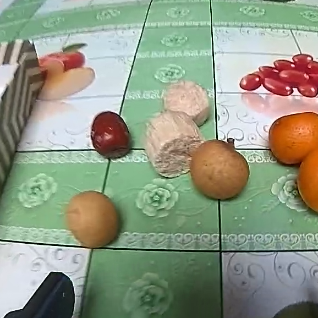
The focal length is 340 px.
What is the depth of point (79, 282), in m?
0.139
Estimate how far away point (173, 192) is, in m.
0.168
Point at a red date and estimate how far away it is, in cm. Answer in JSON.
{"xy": [110, 132], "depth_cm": 17.0}
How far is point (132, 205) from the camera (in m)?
0.163
